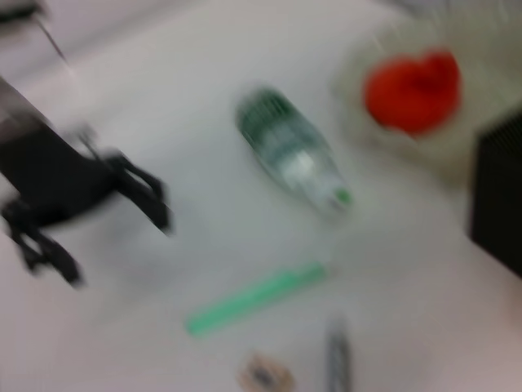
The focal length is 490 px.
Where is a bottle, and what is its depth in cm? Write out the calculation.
Location: (290, 149)
Endpoints: (269, 174), (318, 132)
Size in pixels = √((318 − 269)² + (174 − 132)²) = 65 px
Real size ≈ 5.8 cm
Distance from the camera = focal length × real size / size in pixels = 490 × 5.8 / 65 = 43.7 cm
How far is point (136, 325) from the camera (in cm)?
40.2
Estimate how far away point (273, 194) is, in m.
0.464
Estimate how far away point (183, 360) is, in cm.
37.0
